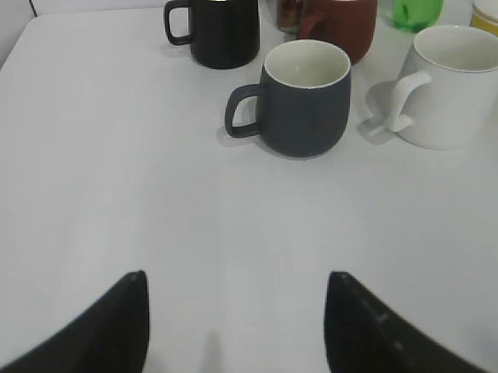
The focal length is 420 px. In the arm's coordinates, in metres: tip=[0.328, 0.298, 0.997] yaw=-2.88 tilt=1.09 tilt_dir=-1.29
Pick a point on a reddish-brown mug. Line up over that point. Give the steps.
Reddish-brown mug: pixel (343, 23)
Spot straight below the gripper: below the picture
Offset right in the picture ≈ 0.118 m
Offset up in the picture ≈ 0.394 m
Picture right, in the arm's axes = (cos(yaw), sin(yaw)) = (cos(-2.88), sin(-2.88)) = (-0.966, -0.259)
Picture up, in the arm's axes = (-sin(yaw), cos(yaw)) = (0.259, -0.966)
Move = offset right · picture right + offset up · picture up = 0.118 · (-0.966, -0.259) + 0.394 · (0.259, -0.966) = (-0.012, -0.411) m
Target = tip + move = (0.328, 0.298) + (-0.012, -0.411) = (0.316, -0.113) m
Distance to move = √((-0.012)² + (-0.411)²) = 0.411 m
Lined up to begin with (within 0.02 m)? 0.411 ≥ 0.02, so no
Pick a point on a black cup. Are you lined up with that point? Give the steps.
Black cup: pixel (222, 38)
Spot straight below the gripper: below the picture
Offset right in the picture ≈ -0.016 m
Offset up in the picture ≈ 0.408 m
Picture right, in the arm's axes = (cos(yaw), sin(yaw)) = (cos(-2.88), sin(-2.88)) = (-0.966, -0.259)
Picture up, in the arm's axes = (-sin(yaw), cos(yaw)) = (0.259, -0.966)
Move = offset right · picture right + offset up · picture up = -0.016 · (-0.966, -0.259) + 0.408 · (0.259, -0.966) = (0.121, -0.390) m
Target = tip + move = (0.328, 0.298) + (0.121, -0.390) = (0.449, -0.092) m
Distance to move = √(0.121² + (-0.390)²) = 0.408 m
Lined up (within 0.02 m)? 0.408 ≥ 0.02, so no
